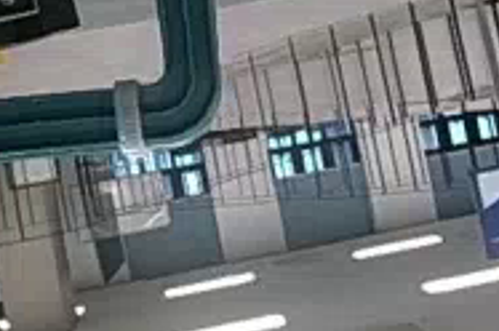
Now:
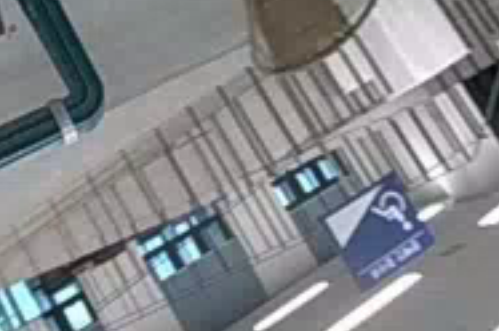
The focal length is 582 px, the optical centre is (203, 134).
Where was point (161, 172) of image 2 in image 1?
[319, 73]
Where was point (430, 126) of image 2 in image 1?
out of view
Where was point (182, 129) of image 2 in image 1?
[355, 36]
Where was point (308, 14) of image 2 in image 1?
out of view
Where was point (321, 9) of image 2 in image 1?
out of view
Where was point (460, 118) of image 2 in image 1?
out of view
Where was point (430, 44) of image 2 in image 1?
out of view
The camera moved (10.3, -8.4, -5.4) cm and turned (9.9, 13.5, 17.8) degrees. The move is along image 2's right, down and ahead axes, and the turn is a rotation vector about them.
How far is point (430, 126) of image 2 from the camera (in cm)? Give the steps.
In image 1: out of view, so can't triangulate
Depth by eye: about 656.5 cm
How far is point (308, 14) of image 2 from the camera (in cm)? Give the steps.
In image 1: out of view, so can't triangulate
Depth by eye: about 215.8 cm
